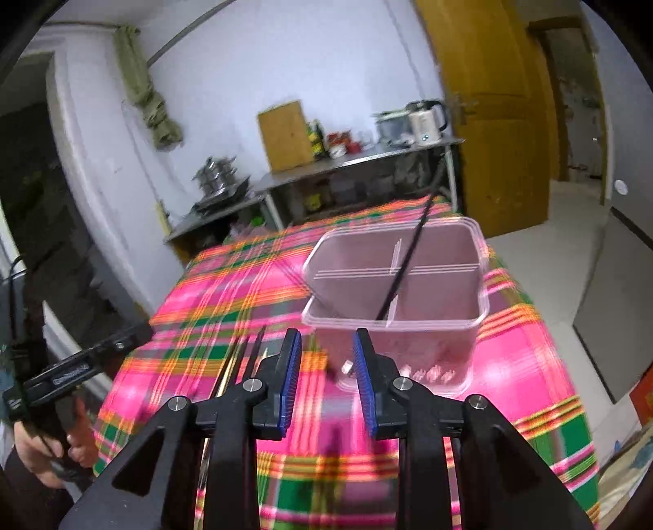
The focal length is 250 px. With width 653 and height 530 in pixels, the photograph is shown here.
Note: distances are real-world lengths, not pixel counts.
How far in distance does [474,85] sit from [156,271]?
84.64 inches

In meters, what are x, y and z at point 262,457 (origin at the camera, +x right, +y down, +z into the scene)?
(-0.066, 0.193, 0.207)

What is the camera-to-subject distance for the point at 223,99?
1294 mm

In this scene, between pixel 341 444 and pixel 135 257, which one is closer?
pixel 341 444

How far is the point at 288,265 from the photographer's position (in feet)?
1.651

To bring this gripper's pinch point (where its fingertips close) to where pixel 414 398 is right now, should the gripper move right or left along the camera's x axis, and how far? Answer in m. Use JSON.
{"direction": "right", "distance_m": 0.027}

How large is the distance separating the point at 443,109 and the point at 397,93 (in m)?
0.467

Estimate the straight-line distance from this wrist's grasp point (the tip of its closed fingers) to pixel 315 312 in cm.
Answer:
9.2

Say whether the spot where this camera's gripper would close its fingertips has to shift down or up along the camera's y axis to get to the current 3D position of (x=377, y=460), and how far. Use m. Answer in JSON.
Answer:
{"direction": "down", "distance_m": 0.133}

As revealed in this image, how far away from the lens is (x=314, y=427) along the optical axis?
0.225m

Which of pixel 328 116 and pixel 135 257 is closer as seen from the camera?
pixel 135 257

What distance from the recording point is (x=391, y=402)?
71 mm

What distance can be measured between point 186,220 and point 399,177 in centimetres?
139.9

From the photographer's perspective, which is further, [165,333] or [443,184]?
[443,184]

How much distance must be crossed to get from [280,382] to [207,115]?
187.8 cm

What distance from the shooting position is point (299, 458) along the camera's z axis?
0.652ft

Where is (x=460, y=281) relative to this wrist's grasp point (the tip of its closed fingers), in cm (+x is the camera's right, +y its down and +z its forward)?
(10.7, -3.0, 5.1)

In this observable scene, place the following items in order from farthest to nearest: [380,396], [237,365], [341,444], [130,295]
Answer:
[130,295] → [237,365] → [341,444] → [380,396]

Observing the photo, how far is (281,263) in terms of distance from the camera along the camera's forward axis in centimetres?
52.1

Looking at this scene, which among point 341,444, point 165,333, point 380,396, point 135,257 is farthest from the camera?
point 135,257

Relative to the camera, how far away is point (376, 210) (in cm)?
61.4

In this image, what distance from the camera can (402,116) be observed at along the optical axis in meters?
1.167

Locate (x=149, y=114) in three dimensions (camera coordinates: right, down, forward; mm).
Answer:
(-1187, -1086, 1134)

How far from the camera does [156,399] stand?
1.000 feet

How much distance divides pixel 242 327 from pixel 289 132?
141.2cm

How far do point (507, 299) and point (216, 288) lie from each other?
0.548 metres

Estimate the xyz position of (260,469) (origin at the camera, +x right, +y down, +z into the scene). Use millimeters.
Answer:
(-65, 201, 194)
